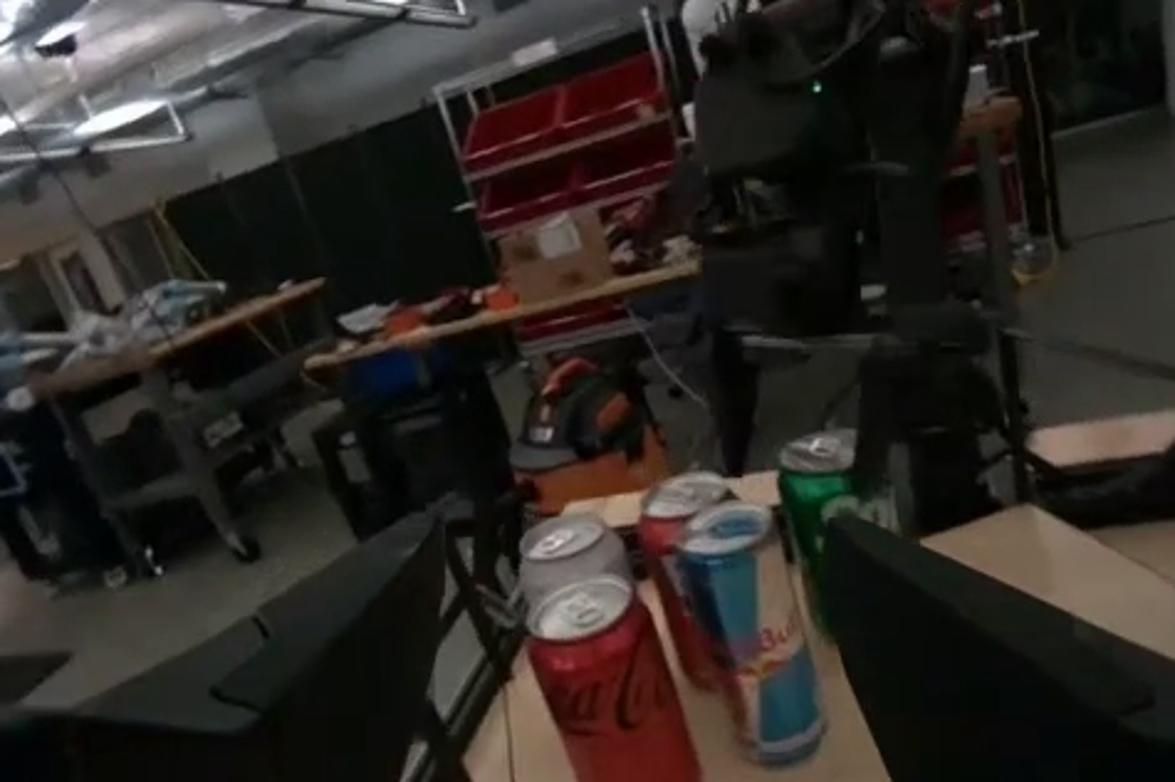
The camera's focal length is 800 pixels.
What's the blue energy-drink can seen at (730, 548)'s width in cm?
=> 4.6 cm
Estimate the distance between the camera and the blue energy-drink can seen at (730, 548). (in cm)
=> 39.0 cm
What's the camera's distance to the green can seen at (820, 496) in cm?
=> 45.9 cm
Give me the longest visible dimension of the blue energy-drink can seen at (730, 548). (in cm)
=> 13.9 cm
